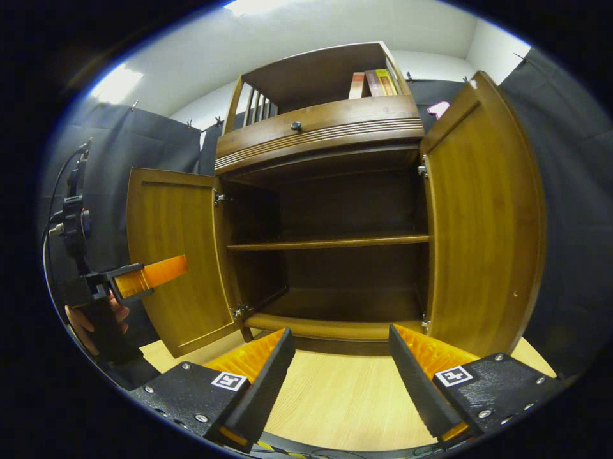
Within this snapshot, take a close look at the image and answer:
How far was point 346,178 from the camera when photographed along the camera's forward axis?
80.9 cm

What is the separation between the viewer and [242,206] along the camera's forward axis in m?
0.688

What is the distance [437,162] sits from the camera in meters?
0.283

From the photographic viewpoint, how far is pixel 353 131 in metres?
0.409

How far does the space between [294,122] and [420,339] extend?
53.0 centimetres

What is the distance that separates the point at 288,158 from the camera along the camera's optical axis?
1.587 ft

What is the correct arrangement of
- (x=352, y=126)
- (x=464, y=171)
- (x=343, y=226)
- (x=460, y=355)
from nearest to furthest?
1. (x=460, y=355)
2. (x=464, y=171)
3. (x=352, y=126)
4. (x=343, y=226)

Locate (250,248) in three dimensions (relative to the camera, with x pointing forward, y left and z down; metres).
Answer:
(0.554, 0.158, 0.061)

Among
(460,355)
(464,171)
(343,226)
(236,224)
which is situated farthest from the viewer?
(343,226)

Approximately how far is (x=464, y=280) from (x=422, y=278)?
1.192 ft

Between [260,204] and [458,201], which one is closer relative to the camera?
[458,201]

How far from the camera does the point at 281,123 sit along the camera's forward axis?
485 millimetres

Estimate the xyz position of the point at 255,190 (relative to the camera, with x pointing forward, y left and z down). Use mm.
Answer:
(757, 201, -171)

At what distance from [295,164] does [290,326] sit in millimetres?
517

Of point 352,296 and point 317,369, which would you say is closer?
point 317,369

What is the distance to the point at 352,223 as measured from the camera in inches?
31.88

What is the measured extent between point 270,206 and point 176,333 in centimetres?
65.7

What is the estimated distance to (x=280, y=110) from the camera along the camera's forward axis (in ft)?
3.110

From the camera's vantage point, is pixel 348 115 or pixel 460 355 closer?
pixel 460 355

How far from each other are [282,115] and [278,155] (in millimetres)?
151

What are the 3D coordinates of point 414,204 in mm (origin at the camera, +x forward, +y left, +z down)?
(643, -380, -105)

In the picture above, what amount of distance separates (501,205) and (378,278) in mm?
725

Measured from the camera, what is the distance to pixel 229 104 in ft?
1.992
